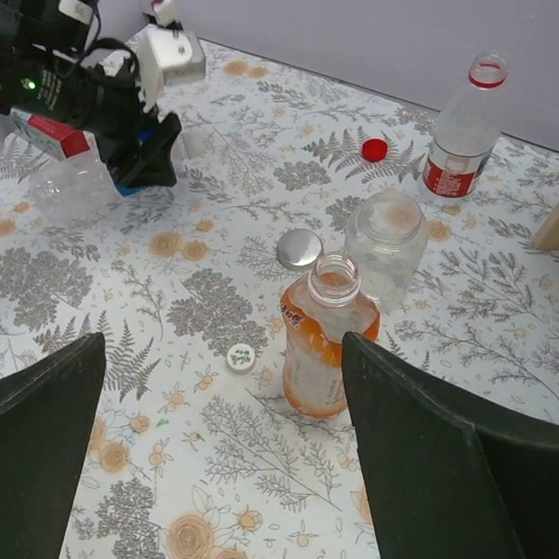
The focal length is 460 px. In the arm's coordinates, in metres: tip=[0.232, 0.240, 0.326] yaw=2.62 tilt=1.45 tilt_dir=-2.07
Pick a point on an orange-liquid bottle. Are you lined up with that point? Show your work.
Orange-liquid bottle: at (325, 305)
Going straight down, the gripper lands at: (282, 493)
Error right in the image ≈ 0.043 m
Error up in the image ≈ 0.072 m
Image right, in the arm's axes = (cos(yaw), sin(yaw)) = (cos(2.62), sin(2.62)) = (-0.867, 0.498)
Image up, in the arm's axes = (-sin(yaw), cos(yaw)) = (-0.498, -0.867)
Move = error right × image right + error up × image up = 0.043 × (-0.867, 0.498) + 0.072 × (-0.498, -0.867) = (-0.073, -0.041) m
New position = tip + move = (0.232, 0.240) + (-0.073, -0.041) = (0.159, 0.199) m
Distance to move = √((-0.073)² + (-0.041)²) = 0.084 m
Lined up (within 0.02 m)? 0.084 ≥ 0.02, so no
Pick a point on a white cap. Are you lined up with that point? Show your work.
White cap: at (240, 355)
Going straight down, the gripper lands at: (282, 493)
Error right in the image ≈ -0.034 m
Error up in the image ≈ 0.129 m
Image right, in the arm's axes = (cos(yaw), sin(yaw)) = (cos(2.62), sin(2.62)) = (-0.867, 0.498)
Image up, in the arm's axes = (-sin(yaw), cos(yaw)) = (-0.498, -0.867)
Move = error right × image right + error up × image up = -0.034 × (-0.867, 0.498) + 0.129 × (-0.498, -0.867) = (-0.035, -0.129) m
New position = tip + move = (0.232, 0.240) + (-0.035, -0.129) = (0.197, 0.111) m
Distance to move = √((-0.035)² + (-0.129)²) = 0.134 m
Lined up (within 0.02 m)? 0.134 ≥ 0.02, so no
